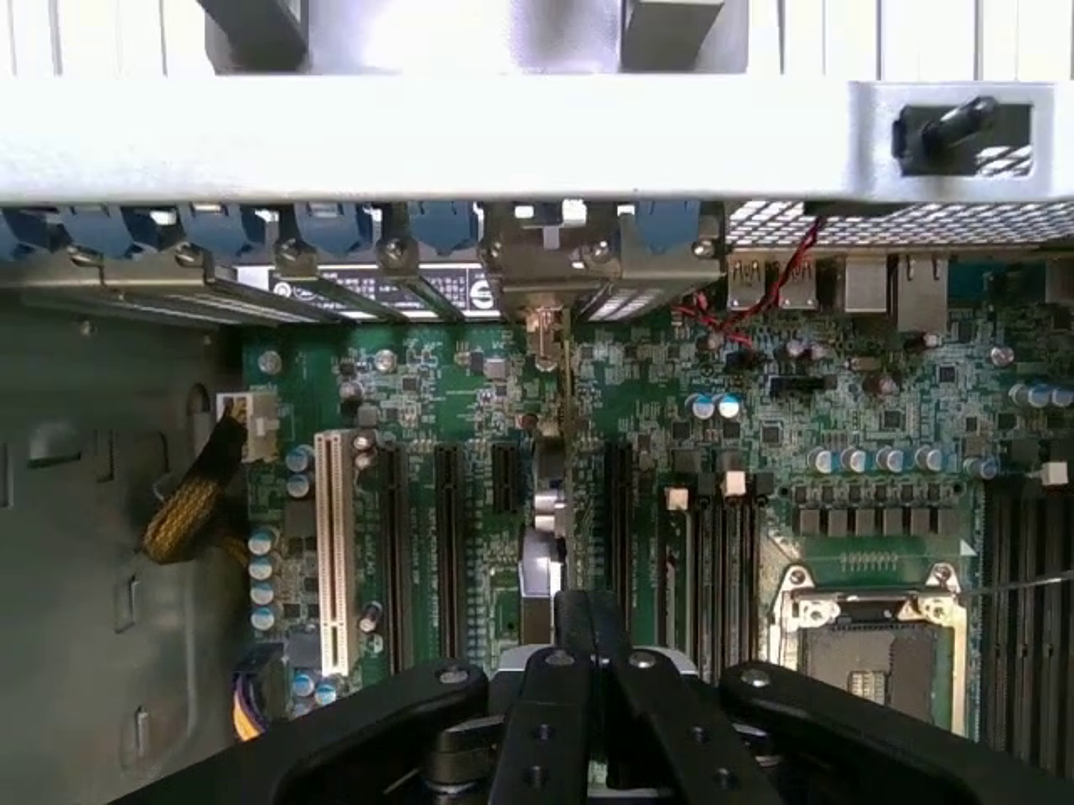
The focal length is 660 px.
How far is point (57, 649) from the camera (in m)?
0.155
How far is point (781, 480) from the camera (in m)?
0.244
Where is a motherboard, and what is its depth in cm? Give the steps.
Location: (774, 487)
Opposite edges: (249, 500), (987, 500)
Apparent size = 987 − 249 = 738 px
True size ≈ 27.5 cm
Depth = focal length × true size ÷ apparent size = 660 × 27.5 ÷ 738 = 24.6 cm
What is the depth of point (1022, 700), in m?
0.248
